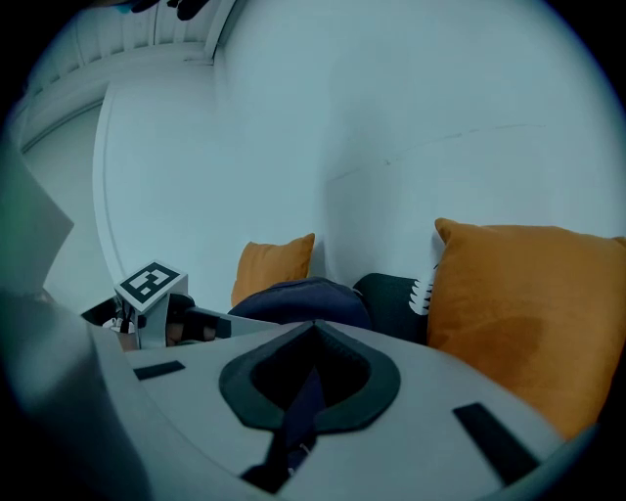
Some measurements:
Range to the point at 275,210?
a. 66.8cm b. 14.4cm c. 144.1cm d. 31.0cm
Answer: a
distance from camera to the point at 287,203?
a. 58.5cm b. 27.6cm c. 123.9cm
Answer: a
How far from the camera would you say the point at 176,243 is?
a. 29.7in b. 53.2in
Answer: a
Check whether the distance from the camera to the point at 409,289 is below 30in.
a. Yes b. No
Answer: a
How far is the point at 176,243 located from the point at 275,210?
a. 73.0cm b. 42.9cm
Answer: a
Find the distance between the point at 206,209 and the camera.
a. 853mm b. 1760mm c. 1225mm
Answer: a
